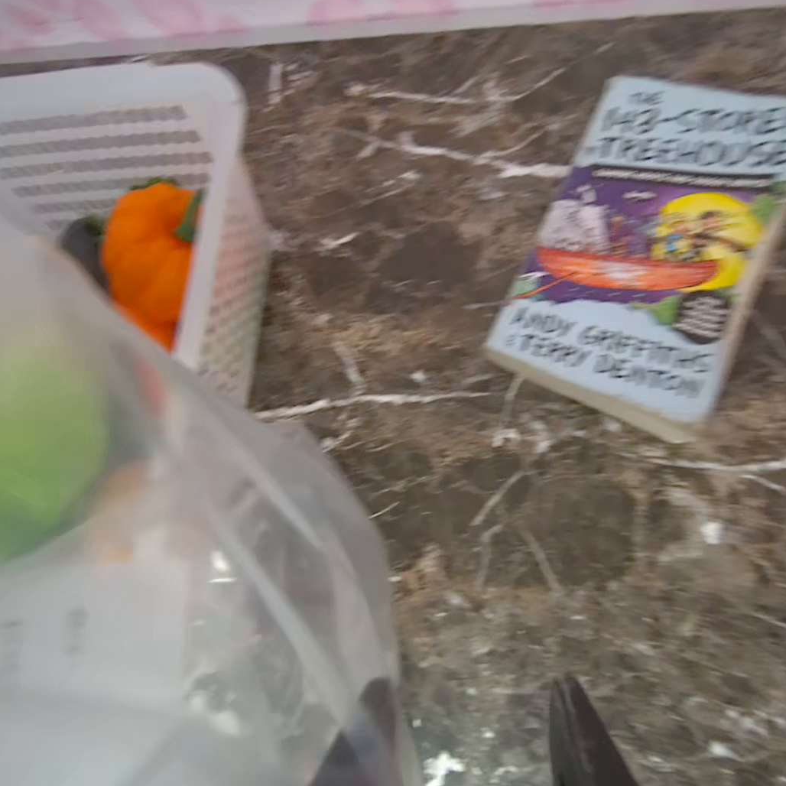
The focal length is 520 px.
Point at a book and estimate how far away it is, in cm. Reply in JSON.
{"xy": [621, 319], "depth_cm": 29.5}
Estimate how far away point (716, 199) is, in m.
0.30
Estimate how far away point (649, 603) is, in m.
0.28
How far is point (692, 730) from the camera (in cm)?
26.4
